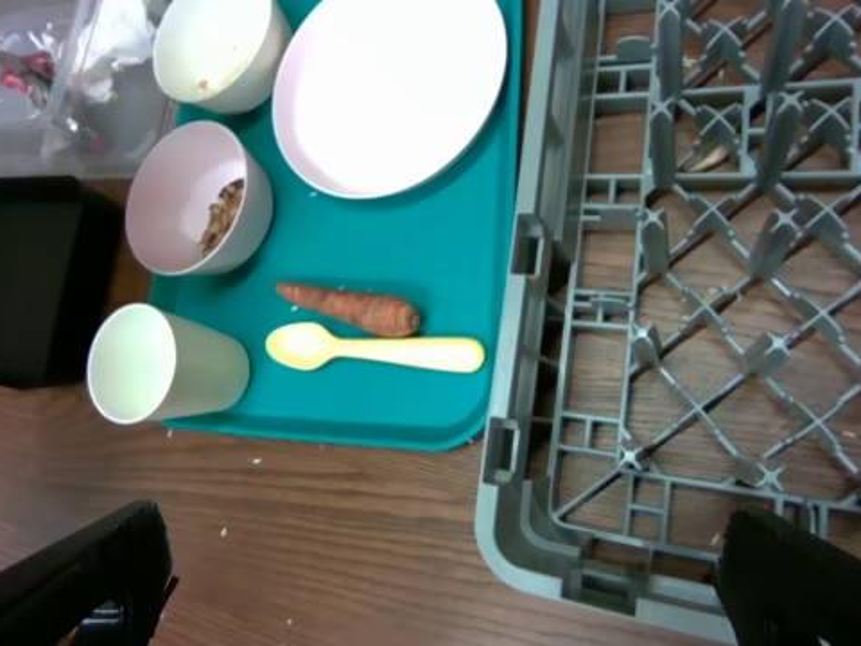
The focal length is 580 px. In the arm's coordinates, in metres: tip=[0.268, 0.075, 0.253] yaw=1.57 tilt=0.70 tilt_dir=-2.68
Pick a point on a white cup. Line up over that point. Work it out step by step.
White cup: pixel (167, 370)
Where the gripper would land: (602, 461)
Offset right in the image ≈ -0.254 m
Offset up in the image ≈ 0.051 m
Image right, in the arm's axes = (cos(yaw), sin(yaw)) = (cos(1.57), sin(1.57)) = (0.001, 1.000)
Image up, in the arm's axes = (-sin(yaw), cos(yaw)) = (-1.000, 0.001)
Move = offset right * image right + offset up * image up = -0.254 * (0.001, 1.000) + 0.051 * (-1.000, 0.001) = (-0.051, -0.254) m
Target = tip + move = (0.268, 0.075) + (-0.051, -0.254) = (0.217, -0.179) m
Distance to move = sqrt((-0.051)^2 + (-0.254)^2) = 0.259 m
Already lined up (within 0.02 m)? 0.259 >= 0.02, so no
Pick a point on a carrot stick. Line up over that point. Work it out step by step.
Carrot stick: pixel (379, 313)
Where the gripper would land: (602, 461)
Offset right in the image ≈ -0.134 m
Offset up in the image ≈ 0.090 m
Image right, in the arm's axes = (cos(yaw), sin(yaw)) = (cos(1.57), sin(1.57)) = (0.001, 1.000)
Image up, in the arm's axes = (-sin(yaw), cos(yaw)) = (-1.000, 0.001)
Move = offset right * image right + offset up * image up = -0.134 * (0.001, 1.000) + 0.090 * (-1.000, 0.001) = (-0.090, -0.134) m
Target = tip + move = (0.268, 0.075) + (-0.090, -0.134) = (0.178, -0.059) m
Distance to move = sqrt((-0.090)^2 + (-0.134)^2) = 0.161 m
Already lined up (within 0.02 m)? 0.161 >= 0.02, so no
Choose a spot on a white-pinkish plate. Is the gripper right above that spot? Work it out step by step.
White-pinkish plate: pixel (390, 74)
Where the gripper would land: (602, 461)
Offset right in the image ≈ -0.143 m
Offset up in the image ≈ 0.277 m
Image right, in the arm's axes = (cos(yaw), sin(yaw)) = (cos(1.57), sin(1.57)) = (0.001, 1.000)
Image up, in the arm's axes = (-sin(yaw), cos(yaw)) = (-1.000, 0.001)
Move = offset right * image right + offset up * image up = -0.143 * (0.001, 1.000) + 0.277 * (-1.000, 0.001) = (-0.277, -0.143) m
Target = tip + move = (0.268, 0.075) + (-0.277, -0.143) = (-0.009, -0.068) m
Distance to move = sqrt((-0.277)^2 + (-0.143)^2) = 0.312 m
Lined up (within 0.02 m)? 0.312 >= 0.02, so no
